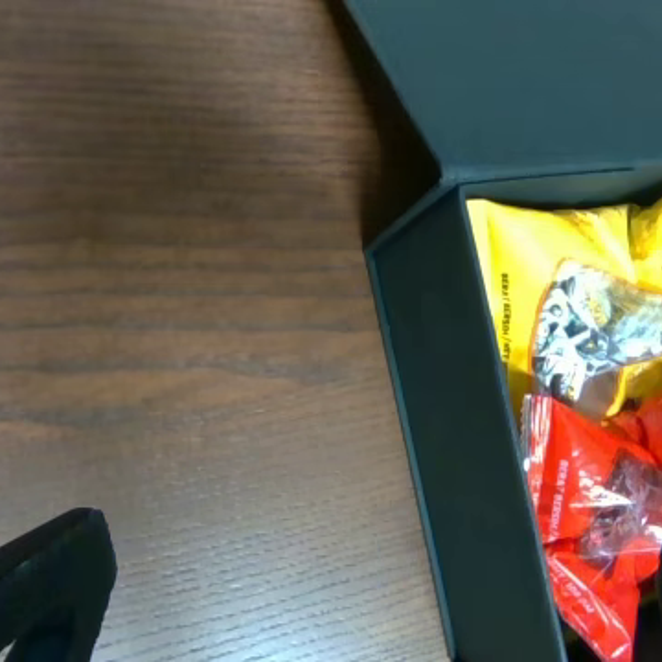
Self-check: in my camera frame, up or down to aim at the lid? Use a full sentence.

Aiming the end effector at the lid requires, in the camera image, a move up.

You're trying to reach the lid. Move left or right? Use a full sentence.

In this image, the lid sits on the gripper's right.

